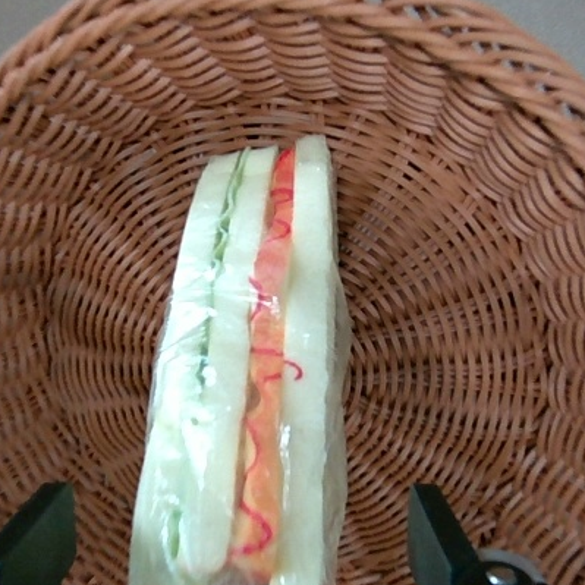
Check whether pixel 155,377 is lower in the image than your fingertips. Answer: no
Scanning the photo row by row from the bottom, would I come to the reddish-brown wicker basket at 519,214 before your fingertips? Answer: no
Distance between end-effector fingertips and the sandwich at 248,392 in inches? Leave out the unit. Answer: 1.2
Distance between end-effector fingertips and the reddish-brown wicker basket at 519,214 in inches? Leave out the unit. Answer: 5.3
